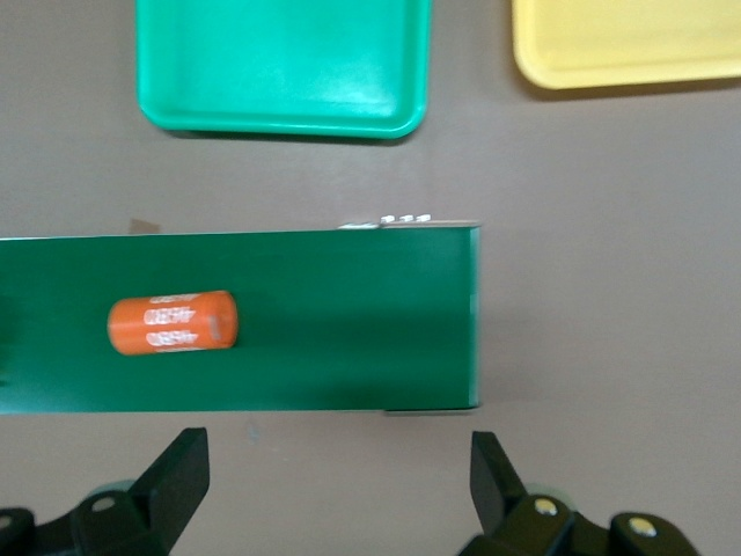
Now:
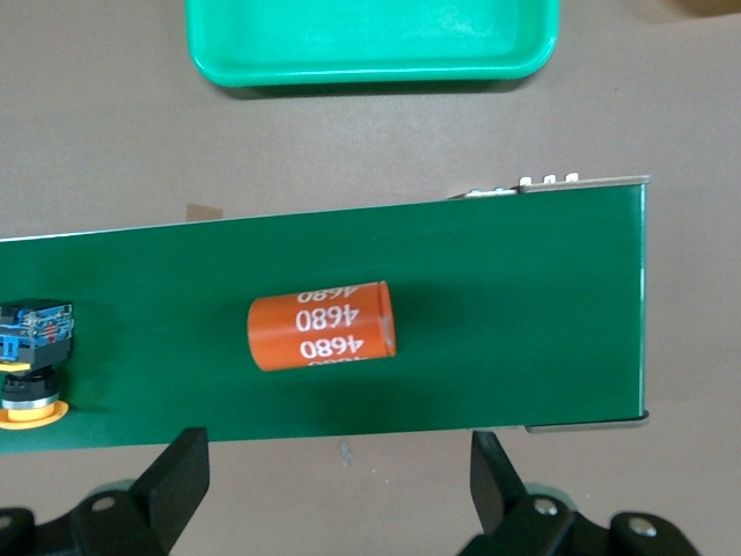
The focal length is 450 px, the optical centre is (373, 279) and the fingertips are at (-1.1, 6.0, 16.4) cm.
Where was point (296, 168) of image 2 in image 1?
[222, 196]
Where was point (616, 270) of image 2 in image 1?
[452, 293]
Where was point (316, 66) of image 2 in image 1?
[239, 118]
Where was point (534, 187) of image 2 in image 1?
[390, 224]
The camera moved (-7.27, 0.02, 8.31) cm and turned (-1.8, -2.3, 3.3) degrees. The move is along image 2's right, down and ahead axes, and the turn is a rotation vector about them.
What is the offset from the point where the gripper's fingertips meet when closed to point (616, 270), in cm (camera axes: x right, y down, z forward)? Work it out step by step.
Match in image 1: (452, 293)
Lens distortion: small
Corrected for the turn = (452, 293) rotated by (1.8, 2.3, -3.3) degrees = (471, 274)
Shift in x = 471 - 616 = -145 px
Pixels from centre = 471 - 373 = 98 px
Depth = (focal length * move right - pixels from centre * move ahead) / shift = (450 * (-7.27) - 98 * 8.31) / (-145) = (-3271.5 - 814.38) / (-145) = -4085.88 / (-145) = 28.2 cm
Right of the camera = (x - centre x) * depth / focal length = (616 - 373) * 28.2 / 450 = 15.2 cm
Down from the camera = (y - centre y) * depth / focal length = (270 - 279) * 28.2 / 450 = -0.6 cm
From the fingertips = (right, down, depth) - fingertips = (15.2, -0.6, 28.2) - (-1.1, 6.0, 16.4) = (16.3, -6.6, 11.8) cm
Would closing now pinch that exact spot? no
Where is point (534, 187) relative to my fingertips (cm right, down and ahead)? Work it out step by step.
Match in image 1: (390, 224)
Lens distortion: small
Corrected for the turn = (390, 224) rotated by (1.8, 2.3, -3.3) degrees = (405, 208)
Shift in x = 405 - 534 = -129 px
Pixels from centre = 405 - 373 = 32 px
Depth = (focal length * move right - pixels from centre * move ahead) / shift = (450 * (-7.27) - 32 * 8.31) / (-129) = (-3271.5 - 265.92) / (-129) = -3537.42 / (-129) = 27.4 cm
Right of the camera = (x - centre x) * depth / focal length = (534 - 373) * 27.4 / 450 = 9.8 cm
Down from the camera = (y - centre y) * depth / focal length = (187 - 279) * 27.4 / 450 = -5.6 cm
From the fingertips = (right, down, depth) - fingertips = (9.8, -5.6, 27.4) - (-1.1, 6.0, 16.4) = (10.9, -11.6, 11.0) cm
Would closing now pinch that exact spot? no
